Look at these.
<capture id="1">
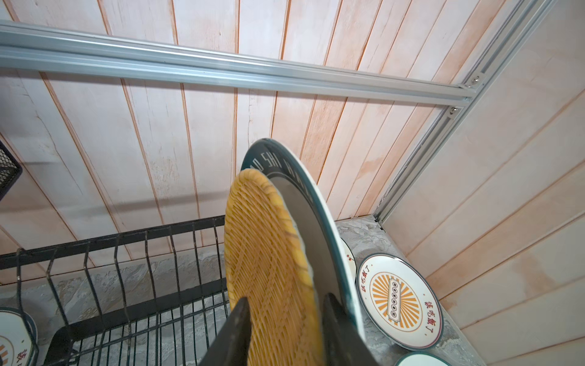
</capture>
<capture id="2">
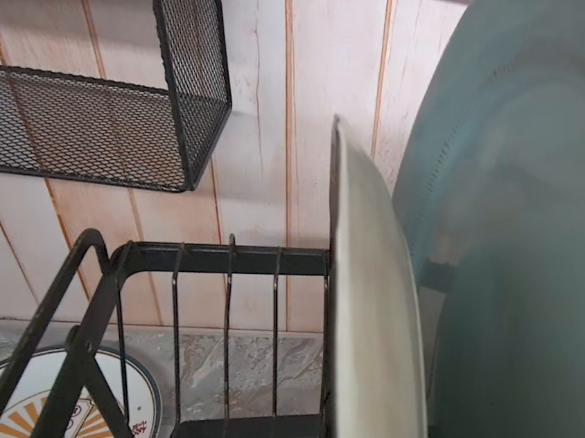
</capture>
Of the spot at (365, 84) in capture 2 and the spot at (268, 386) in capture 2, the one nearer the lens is the spot at (365, 84) in capture 2.
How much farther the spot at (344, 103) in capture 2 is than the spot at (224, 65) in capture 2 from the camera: 6 centimeters.
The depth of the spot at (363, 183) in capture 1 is 58 centimeters.
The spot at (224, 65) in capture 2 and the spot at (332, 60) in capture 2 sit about 9 centimeters from each other.
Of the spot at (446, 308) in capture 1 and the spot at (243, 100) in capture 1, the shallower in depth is the spot at (243, 100) in capture 1.
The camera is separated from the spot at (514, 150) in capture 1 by 40 centimeters.
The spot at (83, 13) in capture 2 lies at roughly 41 centimeters from the camera.
